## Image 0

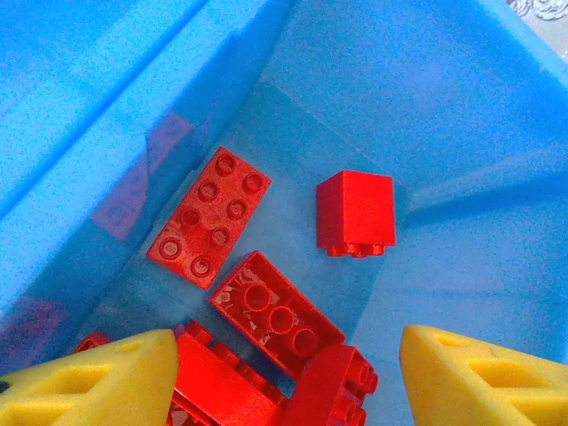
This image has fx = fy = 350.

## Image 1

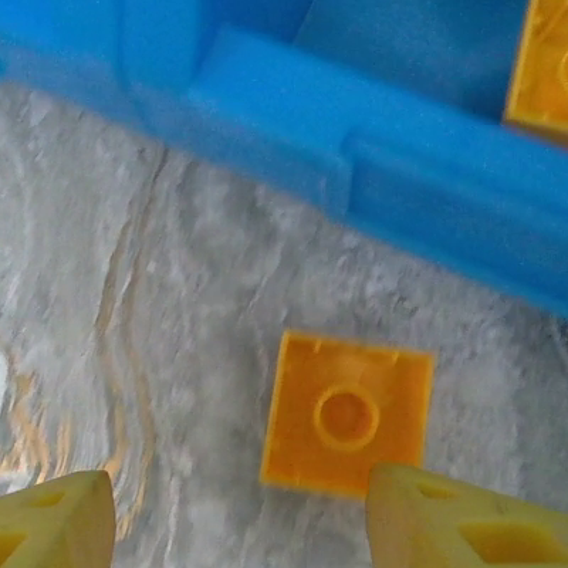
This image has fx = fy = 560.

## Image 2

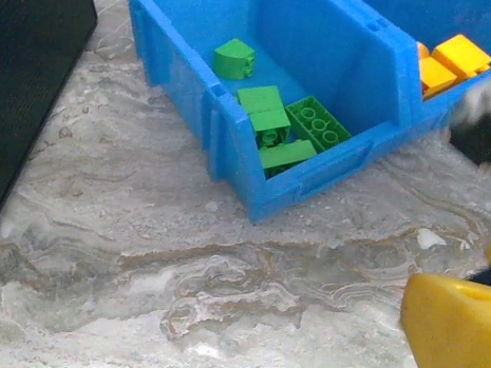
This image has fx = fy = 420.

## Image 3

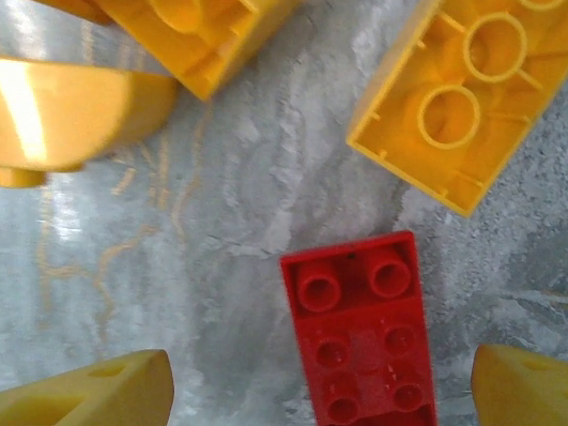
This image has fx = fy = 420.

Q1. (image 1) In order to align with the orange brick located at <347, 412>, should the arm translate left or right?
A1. Right, as far as I can tell.

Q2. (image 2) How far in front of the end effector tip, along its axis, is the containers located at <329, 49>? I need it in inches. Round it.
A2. That'd be 12 in.

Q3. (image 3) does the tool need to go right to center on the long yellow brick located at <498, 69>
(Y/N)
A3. Y

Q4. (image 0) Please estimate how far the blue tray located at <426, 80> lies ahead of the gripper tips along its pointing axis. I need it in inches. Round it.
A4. 4 in along the approach axis.

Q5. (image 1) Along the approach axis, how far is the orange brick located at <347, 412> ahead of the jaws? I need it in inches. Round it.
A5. 1 in along the approach axis.

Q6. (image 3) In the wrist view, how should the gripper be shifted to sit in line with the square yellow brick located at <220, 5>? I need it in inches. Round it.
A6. Roughly 1 in left and 3 in up.

